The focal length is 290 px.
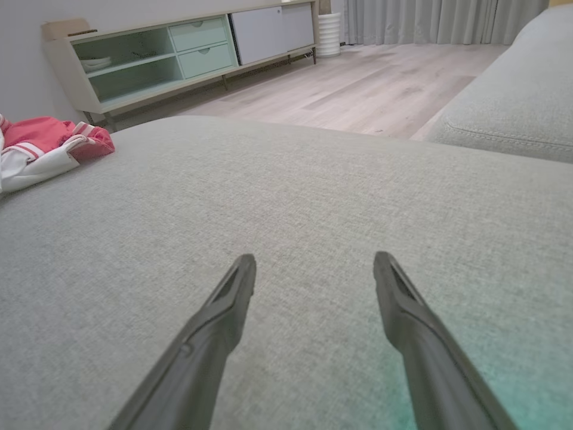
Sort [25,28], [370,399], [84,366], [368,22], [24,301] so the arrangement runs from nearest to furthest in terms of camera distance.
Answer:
[370,399] → [84,366] → [24,301] → [25,28] → [368,22]

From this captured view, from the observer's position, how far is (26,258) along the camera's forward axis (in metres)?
0.208

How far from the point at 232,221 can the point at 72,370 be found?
0.106m

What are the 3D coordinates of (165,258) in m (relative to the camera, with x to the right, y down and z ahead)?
(-0.069, 0.025, 0.172)

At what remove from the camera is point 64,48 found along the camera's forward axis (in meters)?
1.552

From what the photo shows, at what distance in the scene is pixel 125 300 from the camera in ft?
0.496

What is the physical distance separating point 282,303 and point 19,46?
226.0 cm

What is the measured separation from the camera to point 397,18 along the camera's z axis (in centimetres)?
312.6

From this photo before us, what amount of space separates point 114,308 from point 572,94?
1.786ft

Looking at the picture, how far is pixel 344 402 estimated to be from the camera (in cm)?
9.0

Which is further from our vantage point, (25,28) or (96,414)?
(25,28)

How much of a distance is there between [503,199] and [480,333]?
0.103 m

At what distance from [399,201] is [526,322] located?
9.5 cm

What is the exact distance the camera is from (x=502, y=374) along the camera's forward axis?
0.085m

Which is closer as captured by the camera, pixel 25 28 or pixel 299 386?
pixel 299 386

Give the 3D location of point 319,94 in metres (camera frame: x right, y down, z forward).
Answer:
(0.213, -0.758, 1.915)

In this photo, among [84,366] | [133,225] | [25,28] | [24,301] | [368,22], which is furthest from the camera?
[368,22]

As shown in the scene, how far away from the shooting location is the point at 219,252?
16.6 centimetres

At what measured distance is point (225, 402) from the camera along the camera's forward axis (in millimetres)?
98

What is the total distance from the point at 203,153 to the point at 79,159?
0.157m

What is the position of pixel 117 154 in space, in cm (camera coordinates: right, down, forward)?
(-19.4, -6.8, 35.9)

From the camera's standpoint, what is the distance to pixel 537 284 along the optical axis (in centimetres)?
10.9

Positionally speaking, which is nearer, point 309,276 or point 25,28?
point 309,276
